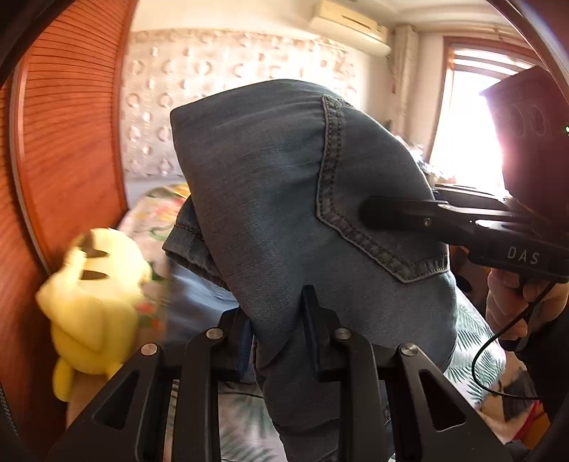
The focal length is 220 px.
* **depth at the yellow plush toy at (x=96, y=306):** 13 in
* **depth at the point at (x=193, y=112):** 4 in
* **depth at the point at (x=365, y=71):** 66 in
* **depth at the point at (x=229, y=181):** 4 in
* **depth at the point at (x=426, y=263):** 5 in
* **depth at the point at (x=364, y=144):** 4 in
